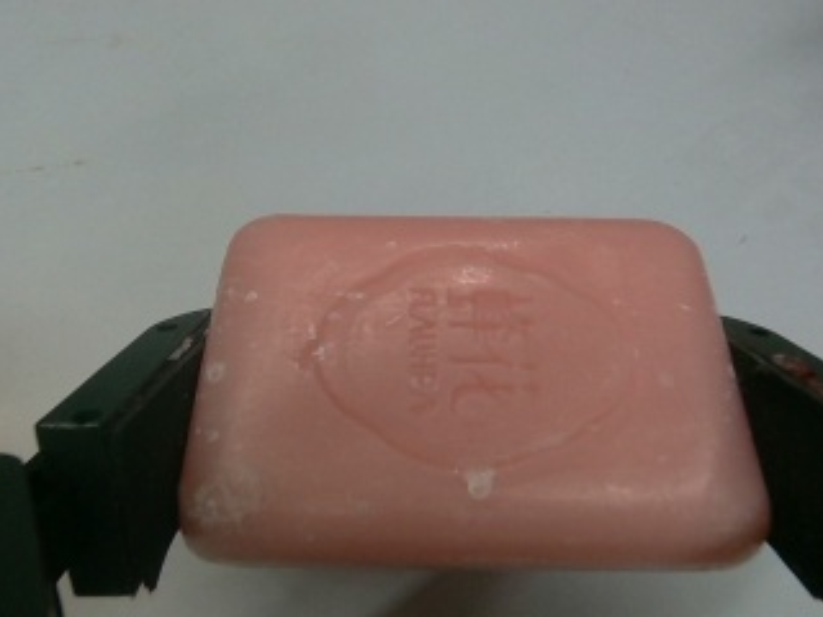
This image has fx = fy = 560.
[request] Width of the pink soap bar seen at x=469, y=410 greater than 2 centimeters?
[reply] Yes.
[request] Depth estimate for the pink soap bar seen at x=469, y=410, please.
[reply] 6.5 centimeters, roughly.
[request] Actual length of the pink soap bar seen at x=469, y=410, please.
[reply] 6.6 centimeters, roughly.
